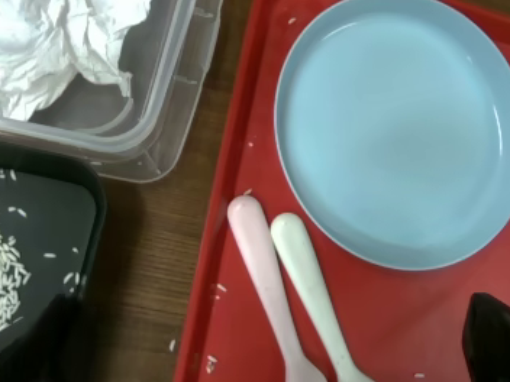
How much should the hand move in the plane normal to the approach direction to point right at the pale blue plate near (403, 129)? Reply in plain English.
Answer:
The alignment correction needed for the pale blue plate near (403, 129) in the end effector's frame is 9 cm to the right and 6 cm down.
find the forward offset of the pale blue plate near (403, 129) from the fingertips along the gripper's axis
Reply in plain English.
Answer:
Moving straight along its axis, the tool tip reaches the level of the pale blue plate near (403, 129) after 23 cm.
